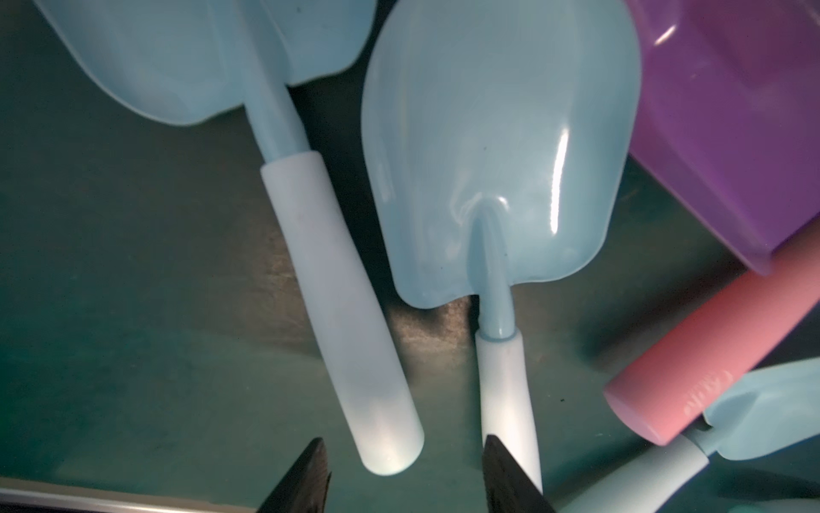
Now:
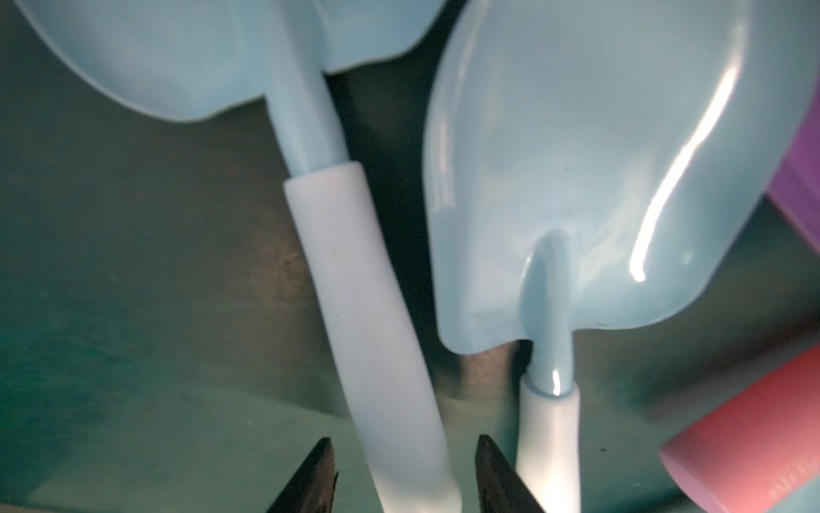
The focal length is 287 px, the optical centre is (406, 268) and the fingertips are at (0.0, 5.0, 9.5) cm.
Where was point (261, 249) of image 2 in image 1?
[249, 229]
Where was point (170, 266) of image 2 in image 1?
[176, 247]
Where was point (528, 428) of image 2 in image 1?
[484, 373]
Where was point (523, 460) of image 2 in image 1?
[485, 404]
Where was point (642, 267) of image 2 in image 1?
[556, 223]
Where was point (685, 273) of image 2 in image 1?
[589, 224]
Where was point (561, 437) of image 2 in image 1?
[510, 375]
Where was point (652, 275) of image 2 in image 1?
[565, 229]
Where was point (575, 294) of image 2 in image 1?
[510, 253]
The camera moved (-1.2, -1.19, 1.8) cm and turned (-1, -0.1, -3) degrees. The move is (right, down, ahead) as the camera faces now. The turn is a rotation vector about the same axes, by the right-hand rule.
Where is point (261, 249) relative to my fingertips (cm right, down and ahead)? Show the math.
Same point in image 1: (249, 229)
Lens distortion: small
With the camera's turn undone = (249, 229) rotated by (1, 0.1, 3) degrees = (252, 216)
Parallax in y = 216 - 249 = -33 px
Pixels from centre = 216 - 268 = -52 px
Depth = (focal length * move down - pixels from centre * move ahead) / parallax = (287 * (-1.19) - (-52) * 1.8) / (-33) = (-341.53 - (-93.6)) / (-33) = -247.93 / (-33) = 7.5 cm
Right of the camera = (x - centre x) * depth / focal length = (261 - 406) * 7.5 / 287 = -3.8 cm
Down from the camera = (y - centre y) * depth / focal length = (249 - 268) * 7.5 / 287 = -0.5 cm
From the fingertips = (right, down, depth) - fingertips = (-3.8, -0.5, 7.5) - (0.0, 5.0, 9.5) = (-3.8, -5.5, -2.0) cm
Between the fingers? no
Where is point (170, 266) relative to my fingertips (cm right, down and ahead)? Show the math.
Same point in image 1: (176, 247)
Lens distortion: small
With the camera's turn undone = (176, 247) rotated by (1, 0.1, 3) degrees = (178, 230)
Parallax in y = 230 - 266 = -36 px
Pixels from centre = 230 - 268 = -38 px
Depth = (focal length * move down - pixels from centre * move ahead) / parallax = (287 * (-1.19) - (-38) * 1.8) / (-36) = (-341.53 - (-68.4)) / (-36) = -273.13 / (-36) = 7.6 cm
Right of the camera = (x - centre x) * depth / focal length = (170 - 406) * 7.6 / 287 = -6.2 cm
Down from the camera = (y - centre y) * depth / focal length = (266 - 268) * 7.6 / 287 = -0.1 cm
From the fingertips = (right, down, depth) - fingertips = (-6.2, -0.1, 7.6) - (0.0, 5.0, 9.5) = (-6.2, -5.1, -1.9) cm
Between the fingers? no
